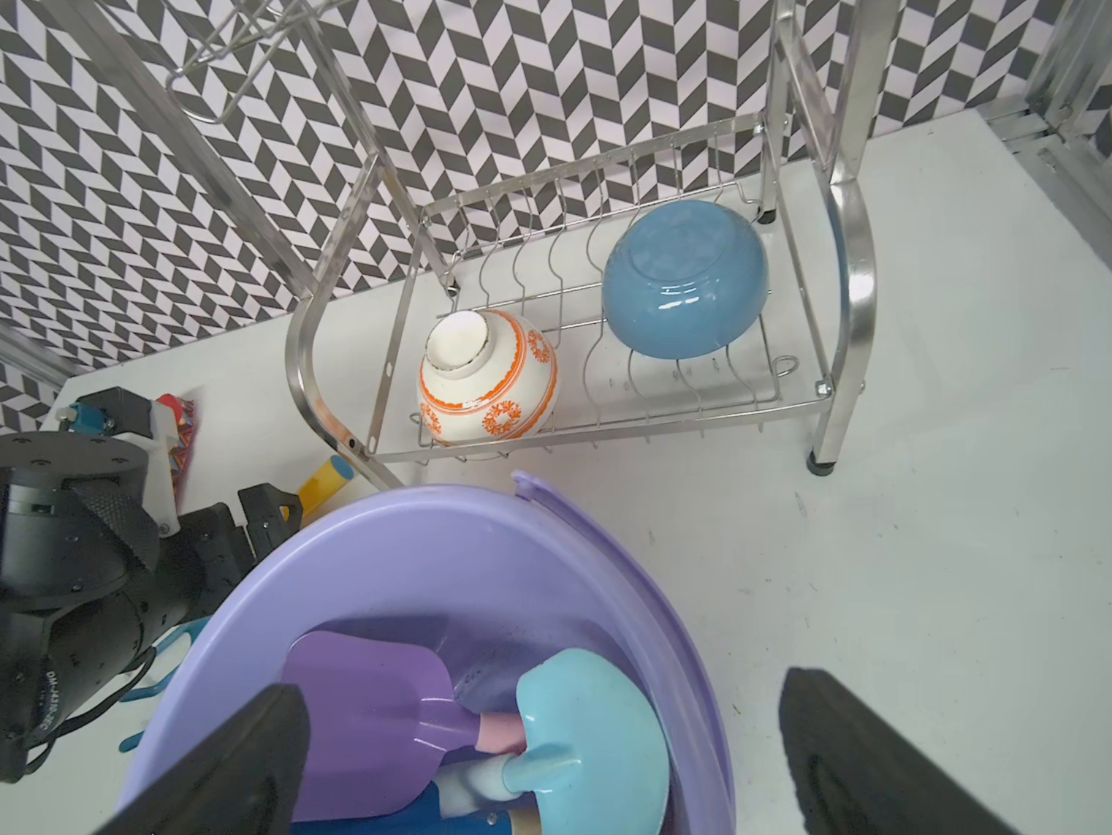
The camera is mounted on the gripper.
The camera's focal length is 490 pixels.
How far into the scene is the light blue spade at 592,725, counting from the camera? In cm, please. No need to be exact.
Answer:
roughly 20 cm
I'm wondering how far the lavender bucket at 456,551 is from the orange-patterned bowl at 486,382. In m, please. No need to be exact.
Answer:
roughly 0.12 m
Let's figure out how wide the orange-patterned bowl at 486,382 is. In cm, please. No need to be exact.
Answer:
roughly 10 cm
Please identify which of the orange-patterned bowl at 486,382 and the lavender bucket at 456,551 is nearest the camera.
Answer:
the lavender bucket
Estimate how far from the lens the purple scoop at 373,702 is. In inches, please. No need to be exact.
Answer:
roughly 9 in
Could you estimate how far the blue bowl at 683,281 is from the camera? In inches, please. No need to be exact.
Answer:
roughly 12 in
